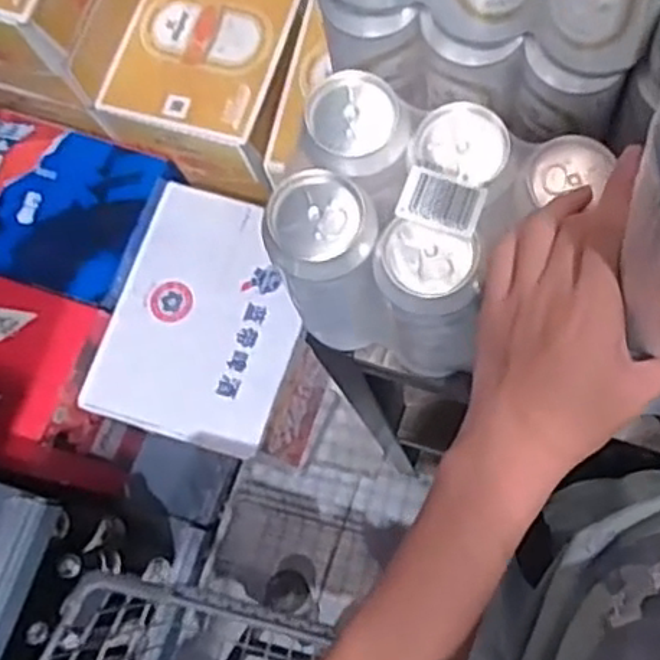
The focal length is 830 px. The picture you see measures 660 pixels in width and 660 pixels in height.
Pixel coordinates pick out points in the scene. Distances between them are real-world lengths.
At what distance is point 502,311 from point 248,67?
858 mm

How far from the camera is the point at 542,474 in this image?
377mm

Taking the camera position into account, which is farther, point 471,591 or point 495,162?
point 495,162

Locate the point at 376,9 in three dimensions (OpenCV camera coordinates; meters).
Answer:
(0.030, -0.186, 0.493)

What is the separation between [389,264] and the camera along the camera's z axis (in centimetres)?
46.4

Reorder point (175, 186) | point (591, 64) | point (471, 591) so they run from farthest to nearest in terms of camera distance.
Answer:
point (175, 186) → point (591, 64) → point (471, 591)

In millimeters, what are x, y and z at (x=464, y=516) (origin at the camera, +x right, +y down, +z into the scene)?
(65, 89, 388)

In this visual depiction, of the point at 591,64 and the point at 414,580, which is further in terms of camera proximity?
the point at 591,64

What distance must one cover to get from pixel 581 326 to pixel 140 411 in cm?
88.9

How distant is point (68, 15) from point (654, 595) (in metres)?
1.003

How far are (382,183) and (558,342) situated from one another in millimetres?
161

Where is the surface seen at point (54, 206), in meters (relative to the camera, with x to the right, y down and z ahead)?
(-0.371, -0.168, 1.242)

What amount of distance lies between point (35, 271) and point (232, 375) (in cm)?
30.5

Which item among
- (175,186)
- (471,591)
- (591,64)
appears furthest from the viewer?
(175,186)

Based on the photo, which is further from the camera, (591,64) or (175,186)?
(175,186)

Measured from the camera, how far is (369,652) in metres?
0.384

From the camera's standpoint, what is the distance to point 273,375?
1.153 m

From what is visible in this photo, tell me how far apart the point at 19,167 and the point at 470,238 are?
97.9 cm

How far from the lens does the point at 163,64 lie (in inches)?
46.98

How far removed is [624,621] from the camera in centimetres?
33.7

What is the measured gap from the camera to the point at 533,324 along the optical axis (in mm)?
395

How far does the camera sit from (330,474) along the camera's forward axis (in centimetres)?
147.9

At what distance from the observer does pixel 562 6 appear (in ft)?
1.404
